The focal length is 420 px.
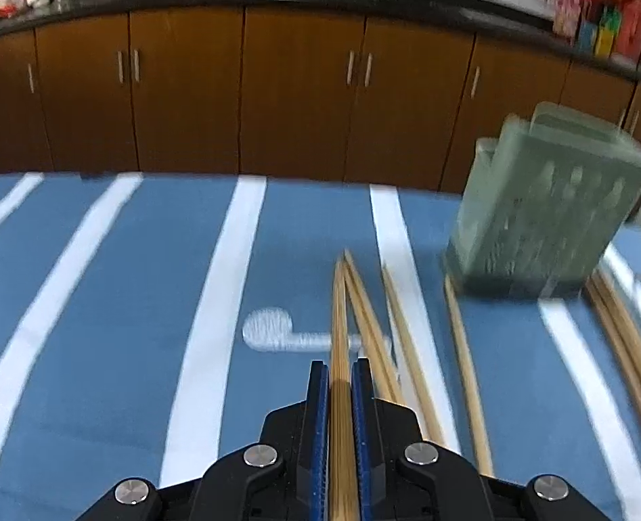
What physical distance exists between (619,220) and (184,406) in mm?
332

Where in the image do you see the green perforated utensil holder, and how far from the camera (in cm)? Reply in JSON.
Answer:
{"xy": [542, 222], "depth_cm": 26.5}

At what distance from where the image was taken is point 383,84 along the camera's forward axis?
129.7cm

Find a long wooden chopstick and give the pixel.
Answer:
(340, 330)

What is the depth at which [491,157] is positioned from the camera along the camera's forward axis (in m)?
0.264

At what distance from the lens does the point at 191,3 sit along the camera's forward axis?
1070mm

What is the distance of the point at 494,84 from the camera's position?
1.298 m

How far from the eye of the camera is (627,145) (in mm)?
255

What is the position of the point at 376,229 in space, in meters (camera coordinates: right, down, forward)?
(0.049, -0.027, 0.367)

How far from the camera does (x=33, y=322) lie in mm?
243

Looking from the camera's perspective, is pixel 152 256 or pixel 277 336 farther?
pixel 152 256

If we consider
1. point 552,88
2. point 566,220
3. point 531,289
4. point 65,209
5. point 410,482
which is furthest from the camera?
point 552,88

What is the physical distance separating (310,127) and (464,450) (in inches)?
51.36

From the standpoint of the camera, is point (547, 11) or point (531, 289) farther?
point (547, 11)

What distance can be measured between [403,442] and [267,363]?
177mm

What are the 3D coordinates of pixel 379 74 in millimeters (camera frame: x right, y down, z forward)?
(188, -613, 1274)

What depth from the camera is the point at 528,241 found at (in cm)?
27.7

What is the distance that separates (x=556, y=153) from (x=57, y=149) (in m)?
1.613

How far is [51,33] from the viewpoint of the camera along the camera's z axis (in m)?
1.036
